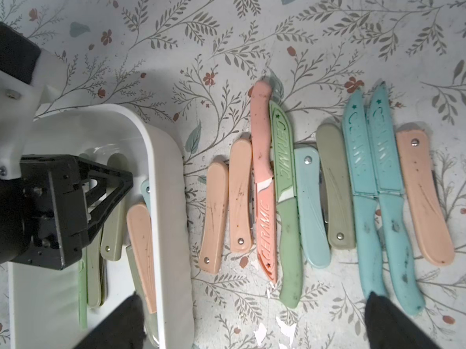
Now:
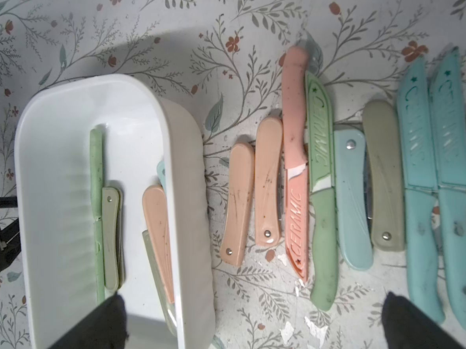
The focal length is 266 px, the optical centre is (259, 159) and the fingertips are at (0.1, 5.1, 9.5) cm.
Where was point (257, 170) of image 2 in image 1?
[231, 185]
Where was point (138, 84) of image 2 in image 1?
[126, 111]
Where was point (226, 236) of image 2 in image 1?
[204, 245]
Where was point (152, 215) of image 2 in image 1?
[136, 231]
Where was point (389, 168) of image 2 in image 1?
[339, 178]
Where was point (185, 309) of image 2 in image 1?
[166, 318]
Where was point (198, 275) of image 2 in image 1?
[178, 284]
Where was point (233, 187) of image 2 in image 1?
[210, 201]
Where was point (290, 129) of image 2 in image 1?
[258, 149]
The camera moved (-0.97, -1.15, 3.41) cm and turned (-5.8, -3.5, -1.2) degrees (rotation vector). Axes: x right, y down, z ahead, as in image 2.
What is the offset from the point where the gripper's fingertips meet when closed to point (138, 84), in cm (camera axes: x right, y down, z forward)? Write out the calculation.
Match in image 1: (126, 111)
Lens distortion: small
Without the rotation = (126, 111) rotated by (5.8, 3.5, 1.2) degrees = (144, 82)
Disparity in x = 144 - 138 = 6 px, too small to triangulate
Depth by eye: about 18.5 cm
Right of the camera: about -8.4 cm
Down from the camera: about -4.9 cm
Offset = (right, down, depth) - fingertips = (-8.4, -4.9, 18.5) - (0.1, 5.1, 9.5) = (-8.5, -10.0, 9.0) cm
Is that point where the fingertips would close? no
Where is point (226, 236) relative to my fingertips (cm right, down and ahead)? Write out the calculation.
Match in image 1: (204, 245)
Lens distortion: small
Without the rotation = (204, 245) rotated by (5.8, 3.5, 1.2) degrees = (221, 214)
Disparity in y = 214 - 236 = -22 px
Pixels from centre = 214 - 159 = 55 px
Depth = (focal length * move down - pixels from centre * move ahead) / disparity = (266 * (-1.15) - 55 * 3.41) / (-22) = (-305.9 - 187.55) / (-22) = -493.45 / (-22) = 22.4 cm
Right of the camera: about -2.8 cm
Down from the camera: about 6.0 cm
Offset = (right, down, depth) - fingertips = (-2.8, 6.0, 22.4) - (0.1, 5.1, 9.5) = (-2.9, 0.9, 12.9) cm
Is that point where the fingertips would close? no
